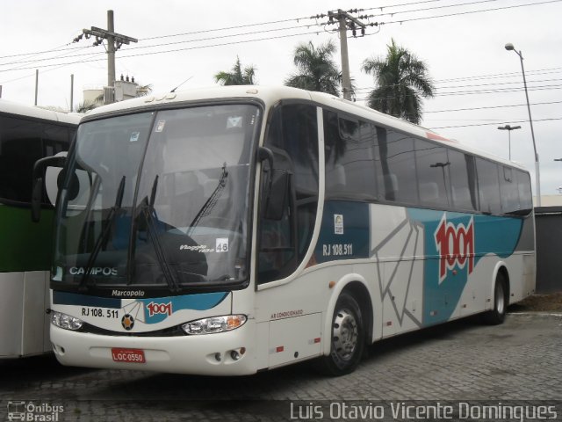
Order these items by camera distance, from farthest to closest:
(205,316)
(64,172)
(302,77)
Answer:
(302,77)
(64,172)
(205,316)

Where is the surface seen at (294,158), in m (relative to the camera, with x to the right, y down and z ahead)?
(0.15, -0.56, 7.80)

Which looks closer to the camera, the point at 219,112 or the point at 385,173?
the point at 219,112

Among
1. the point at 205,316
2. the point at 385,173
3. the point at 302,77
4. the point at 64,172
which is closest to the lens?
the point at 205,316

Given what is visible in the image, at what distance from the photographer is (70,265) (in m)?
7.48

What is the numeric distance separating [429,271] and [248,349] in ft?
17.3

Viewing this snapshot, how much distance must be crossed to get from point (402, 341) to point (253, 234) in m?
6.09

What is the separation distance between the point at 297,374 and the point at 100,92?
37.5m

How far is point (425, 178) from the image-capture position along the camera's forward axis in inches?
445

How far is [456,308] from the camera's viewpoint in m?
12.4

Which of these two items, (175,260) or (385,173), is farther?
(385,173)

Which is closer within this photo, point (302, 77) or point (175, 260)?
point (175, 260)

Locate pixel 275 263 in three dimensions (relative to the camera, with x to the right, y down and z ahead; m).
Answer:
(-0.06, 0.52, 7.21)

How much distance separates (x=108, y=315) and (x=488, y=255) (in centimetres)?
889

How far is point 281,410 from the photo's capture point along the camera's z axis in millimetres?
6977

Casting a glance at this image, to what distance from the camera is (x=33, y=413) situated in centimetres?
691

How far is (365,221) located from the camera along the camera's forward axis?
927 centimetres

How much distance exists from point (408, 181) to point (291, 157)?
3492 millimetres

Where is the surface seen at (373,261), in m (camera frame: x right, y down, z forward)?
(1.21, 0.66, 9.43)

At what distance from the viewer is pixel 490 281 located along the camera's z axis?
45.8ft

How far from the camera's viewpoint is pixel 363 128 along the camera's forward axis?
9617mm

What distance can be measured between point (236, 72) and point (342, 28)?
1165 centimetres

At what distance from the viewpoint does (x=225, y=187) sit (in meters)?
6.98
